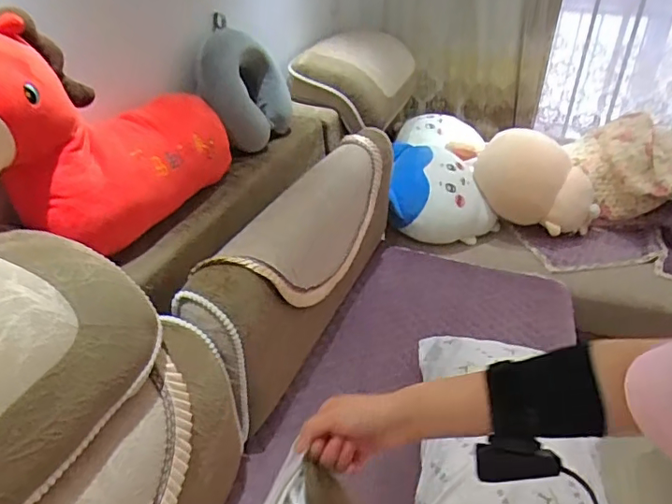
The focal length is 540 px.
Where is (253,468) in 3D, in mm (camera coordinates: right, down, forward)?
(-165, 432, 1073)

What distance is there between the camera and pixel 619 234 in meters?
1.933

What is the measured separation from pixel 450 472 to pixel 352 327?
21.91 inches

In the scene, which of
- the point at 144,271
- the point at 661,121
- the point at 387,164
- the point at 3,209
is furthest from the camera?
the point at 661,121

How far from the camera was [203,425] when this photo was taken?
0.844 m

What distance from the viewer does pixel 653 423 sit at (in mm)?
350

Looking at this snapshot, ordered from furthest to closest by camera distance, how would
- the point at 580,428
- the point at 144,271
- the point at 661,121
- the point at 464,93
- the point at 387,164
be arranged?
the point at 464,93 > the point at 661,121 > the point at 387,164 > the point at 144,271 > the point at 580,428

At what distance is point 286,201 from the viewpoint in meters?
1.293

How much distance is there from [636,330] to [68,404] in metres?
1.513

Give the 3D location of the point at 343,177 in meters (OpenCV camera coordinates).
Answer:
(0.021, -0.201, 1.442)

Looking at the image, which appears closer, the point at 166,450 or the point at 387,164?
the point at 166,450

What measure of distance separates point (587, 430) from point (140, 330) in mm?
573

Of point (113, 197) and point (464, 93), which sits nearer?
point (113, 197)

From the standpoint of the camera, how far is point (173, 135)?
0.995 metres

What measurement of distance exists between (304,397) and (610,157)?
143.0 centimetres

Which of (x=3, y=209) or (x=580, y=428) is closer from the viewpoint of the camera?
(x=580, y=428)

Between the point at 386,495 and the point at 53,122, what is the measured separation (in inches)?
32.94

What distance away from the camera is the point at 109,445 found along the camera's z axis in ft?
2.306

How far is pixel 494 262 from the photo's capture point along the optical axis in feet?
5.713

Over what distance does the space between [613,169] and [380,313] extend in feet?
3.469

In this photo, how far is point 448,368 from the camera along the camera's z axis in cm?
108.8

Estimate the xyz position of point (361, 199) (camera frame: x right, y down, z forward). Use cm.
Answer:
(7.1, -14.6, 149.4)

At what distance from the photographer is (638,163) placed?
6.084 ft
